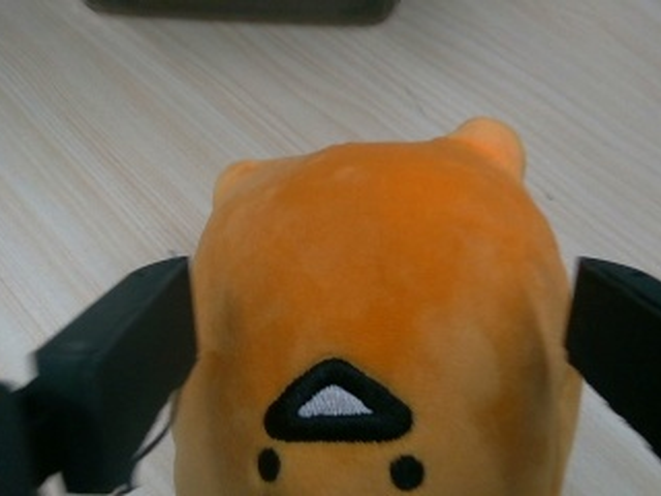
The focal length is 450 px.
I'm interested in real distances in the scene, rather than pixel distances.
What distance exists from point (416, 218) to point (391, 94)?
0.191 meters

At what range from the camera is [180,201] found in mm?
225

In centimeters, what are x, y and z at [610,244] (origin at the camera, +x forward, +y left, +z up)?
(22.7, -14.5, 0.2)

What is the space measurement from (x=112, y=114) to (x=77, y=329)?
8.35 inches

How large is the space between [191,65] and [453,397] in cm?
24.6

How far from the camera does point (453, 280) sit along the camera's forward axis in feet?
0.279

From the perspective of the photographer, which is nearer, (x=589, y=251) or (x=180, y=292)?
(x=180, y=292)

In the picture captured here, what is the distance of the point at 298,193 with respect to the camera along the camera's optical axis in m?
0.097

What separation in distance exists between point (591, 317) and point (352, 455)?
52 mm

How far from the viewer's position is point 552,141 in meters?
0.253

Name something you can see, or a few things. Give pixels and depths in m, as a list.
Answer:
- orange plush toy [374, 311]: 0.083 m

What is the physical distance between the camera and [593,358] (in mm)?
84

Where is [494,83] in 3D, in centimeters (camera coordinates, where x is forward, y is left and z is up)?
(26.8, -10.0, 9.9)

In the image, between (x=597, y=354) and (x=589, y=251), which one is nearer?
(x=597, y=354)

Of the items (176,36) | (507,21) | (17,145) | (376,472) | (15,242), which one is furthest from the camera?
(507,21)

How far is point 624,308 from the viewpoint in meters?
0.076

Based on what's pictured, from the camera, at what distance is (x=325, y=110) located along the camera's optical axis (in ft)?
0.827

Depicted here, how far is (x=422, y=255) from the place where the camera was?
0.283ft
